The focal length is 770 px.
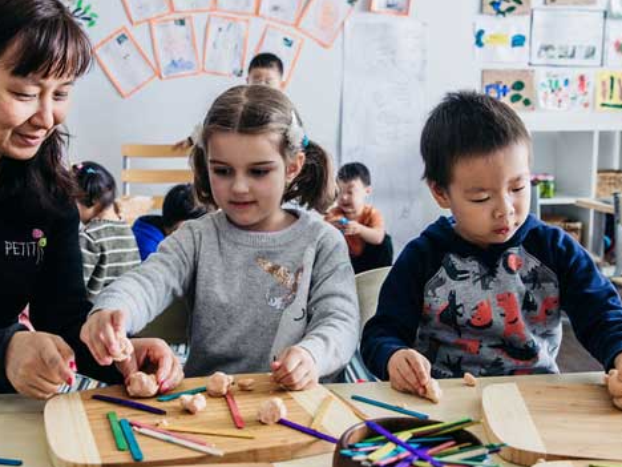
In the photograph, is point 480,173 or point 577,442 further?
point 480,173

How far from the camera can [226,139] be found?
1.33 metres

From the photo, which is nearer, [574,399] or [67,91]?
[574,399]

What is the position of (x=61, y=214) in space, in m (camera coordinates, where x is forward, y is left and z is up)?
(1.17, 0.39, 0.03)

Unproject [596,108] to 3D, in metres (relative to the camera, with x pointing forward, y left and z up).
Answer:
(4.82, -1.72, 0.76)

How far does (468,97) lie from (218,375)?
2.16 ft

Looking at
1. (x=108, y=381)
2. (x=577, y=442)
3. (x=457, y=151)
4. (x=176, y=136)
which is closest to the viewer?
(x=577, y=442)

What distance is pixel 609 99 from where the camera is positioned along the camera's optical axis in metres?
4.83

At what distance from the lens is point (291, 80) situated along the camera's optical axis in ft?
14.3

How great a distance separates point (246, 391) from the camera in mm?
917

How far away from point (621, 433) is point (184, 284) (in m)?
0.77

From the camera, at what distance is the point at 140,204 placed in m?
3.16

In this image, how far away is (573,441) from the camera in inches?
31.2

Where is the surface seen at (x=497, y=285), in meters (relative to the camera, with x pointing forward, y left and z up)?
(1.28, -0.30, -0.08)

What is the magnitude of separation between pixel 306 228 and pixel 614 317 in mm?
522

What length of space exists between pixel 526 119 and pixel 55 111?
395 centimetres

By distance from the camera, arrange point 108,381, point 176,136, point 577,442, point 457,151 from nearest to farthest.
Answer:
point 577,442
point 108,381
point 457,151
point 176,136

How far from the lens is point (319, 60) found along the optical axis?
172 inches

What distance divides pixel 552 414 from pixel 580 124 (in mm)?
4126

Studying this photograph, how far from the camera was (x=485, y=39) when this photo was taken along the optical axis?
181 inches

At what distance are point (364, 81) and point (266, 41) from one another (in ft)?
2.00

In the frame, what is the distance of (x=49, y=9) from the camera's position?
3.50 feet

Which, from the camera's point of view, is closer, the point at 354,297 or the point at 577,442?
the point at 577,442
